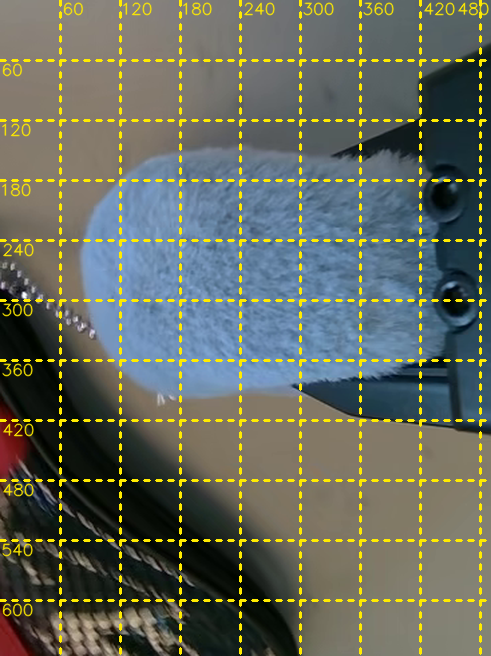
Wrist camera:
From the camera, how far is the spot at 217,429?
Maybe 0.197 metres.
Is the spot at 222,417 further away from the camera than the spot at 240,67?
Yes.
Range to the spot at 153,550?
About 0.190 metres.
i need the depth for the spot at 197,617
The camera is 0.195 metres from the spot at 197,617.
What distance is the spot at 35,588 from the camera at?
It's about 0.193 metres away.
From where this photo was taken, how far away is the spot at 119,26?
Depth: 0.161 metres.
